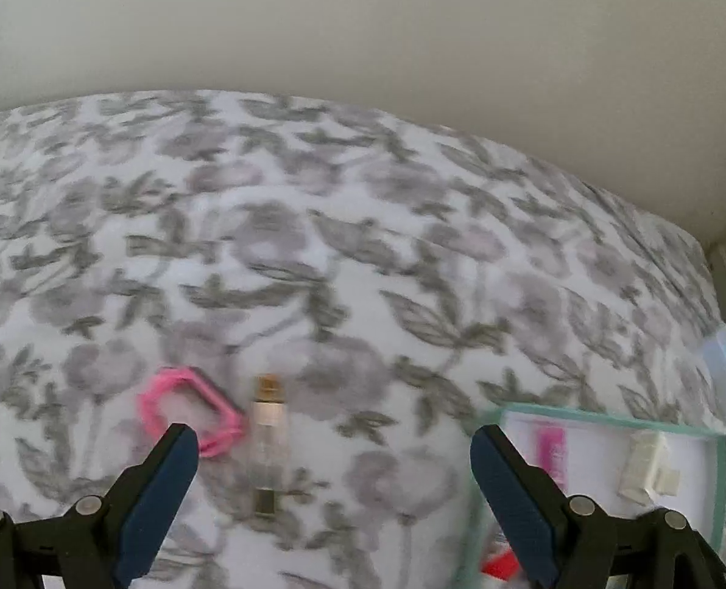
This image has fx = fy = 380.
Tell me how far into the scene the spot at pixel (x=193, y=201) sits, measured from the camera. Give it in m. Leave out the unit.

0.280

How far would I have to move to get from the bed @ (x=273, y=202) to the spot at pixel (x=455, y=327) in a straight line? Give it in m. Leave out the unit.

0.169

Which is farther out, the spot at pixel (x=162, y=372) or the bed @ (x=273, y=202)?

bed @ (x=273, y=202)

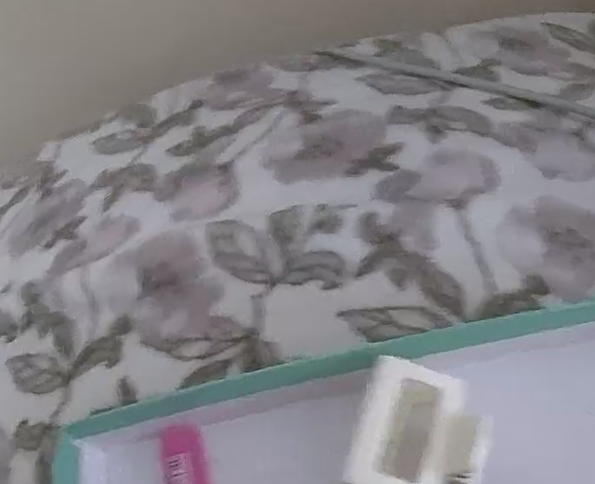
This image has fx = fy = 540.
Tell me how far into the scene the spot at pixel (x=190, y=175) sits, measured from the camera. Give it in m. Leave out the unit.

0.346

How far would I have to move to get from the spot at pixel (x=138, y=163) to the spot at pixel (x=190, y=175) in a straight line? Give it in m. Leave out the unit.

0.055

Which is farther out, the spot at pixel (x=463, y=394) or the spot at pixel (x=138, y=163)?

spot at pixel (x=138, y=163)

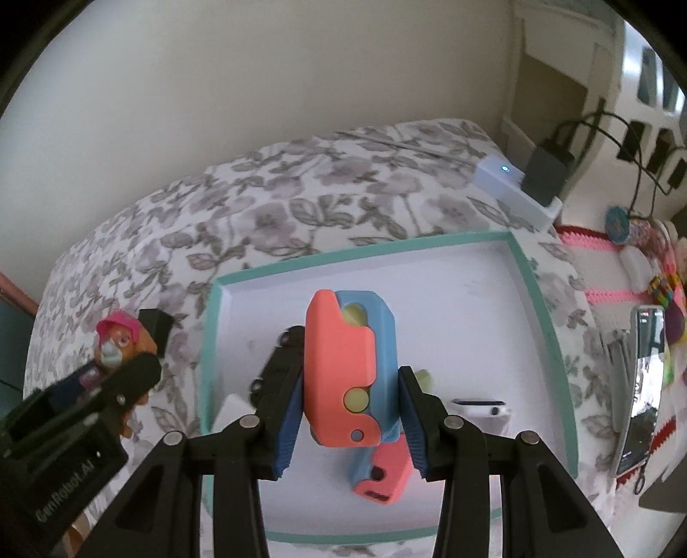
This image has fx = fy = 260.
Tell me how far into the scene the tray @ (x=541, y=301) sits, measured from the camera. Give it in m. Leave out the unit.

0.176

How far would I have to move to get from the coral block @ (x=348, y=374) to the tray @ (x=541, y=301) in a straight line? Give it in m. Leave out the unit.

0.180

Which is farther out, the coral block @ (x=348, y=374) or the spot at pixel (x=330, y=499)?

spot at pixel (x=330, y=499)

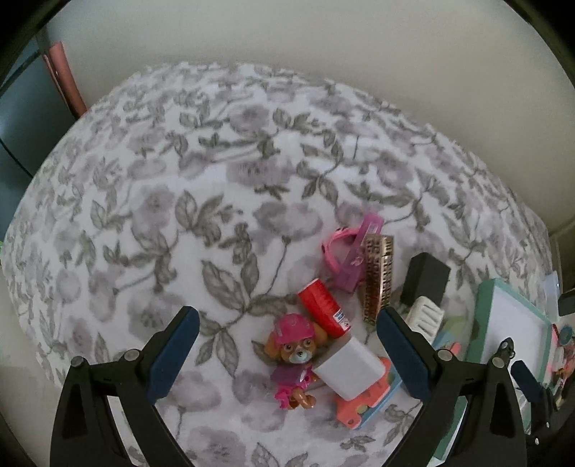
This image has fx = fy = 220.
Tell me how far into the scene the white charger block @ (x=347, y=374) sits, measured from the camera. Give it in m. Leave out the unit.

0.136

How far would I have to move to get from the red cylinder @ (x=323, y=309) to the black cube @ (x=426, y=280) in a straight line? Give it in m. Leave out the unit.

0.104

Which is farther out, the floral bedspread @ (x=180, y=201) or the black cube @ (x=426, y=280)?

floral bedspread

